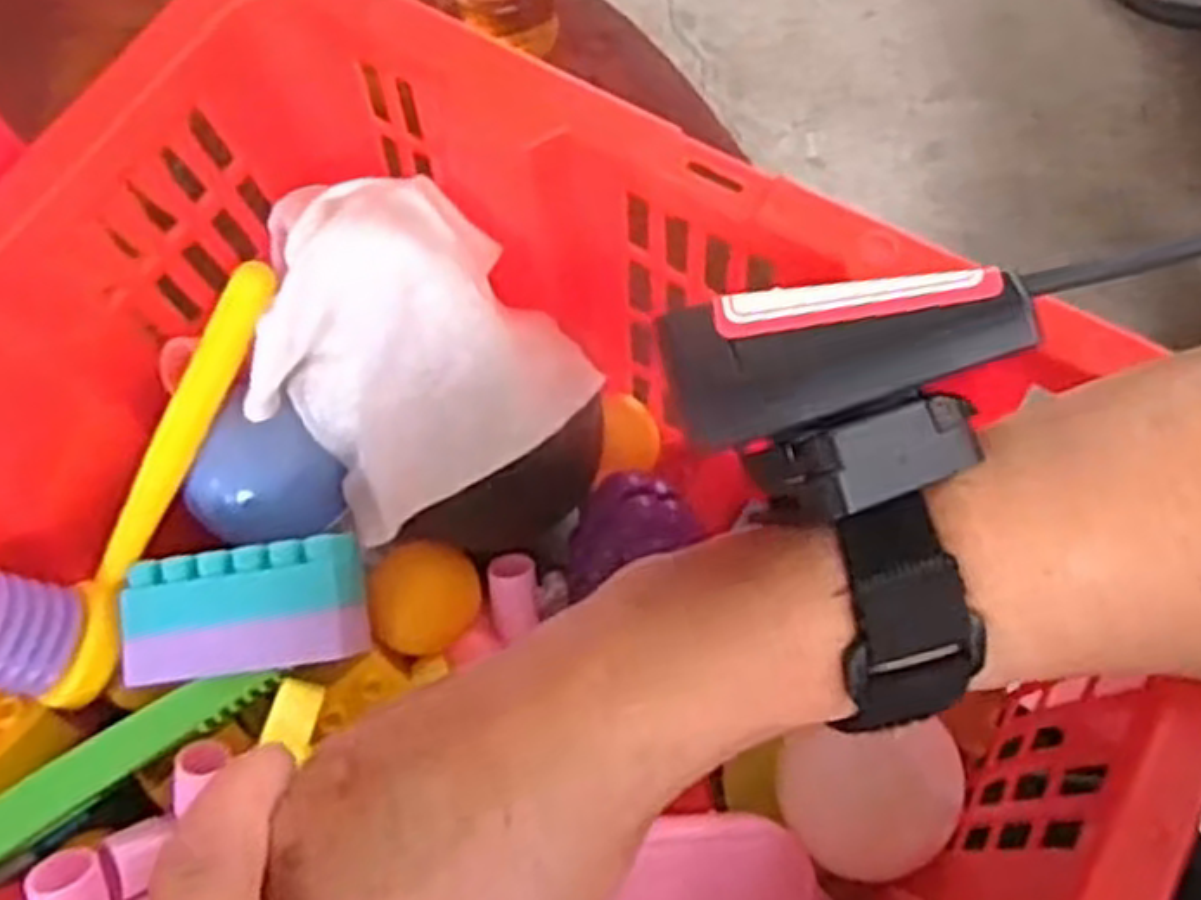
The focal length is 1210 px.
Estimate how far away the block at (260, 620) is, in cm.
37.6
